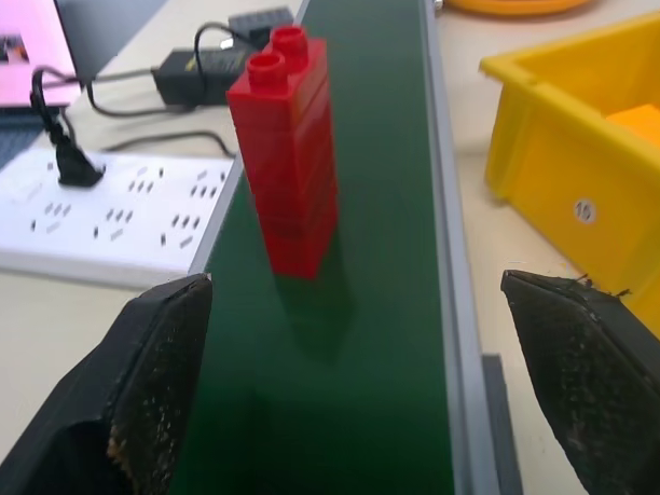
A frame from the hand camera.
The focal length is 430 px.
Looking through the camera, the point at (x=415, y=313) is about 13.5 centimetres away.
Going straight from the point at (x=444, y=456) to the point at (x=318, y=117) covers 9.9 centimetres.
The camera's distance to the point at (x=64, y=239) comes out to 25.9 centimetres.
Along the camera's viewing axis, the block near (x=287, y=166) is 12.1 centimetres out.
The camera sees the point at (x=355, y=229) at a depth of 16.3 centimetres.
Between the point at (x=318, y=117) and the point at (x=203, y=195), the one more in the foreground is the point at (x=318, y=117).
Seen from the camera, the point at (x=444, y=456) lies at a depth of 10.6 centimetres.
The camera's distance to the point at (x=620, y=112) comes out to 28.9 centimetres.
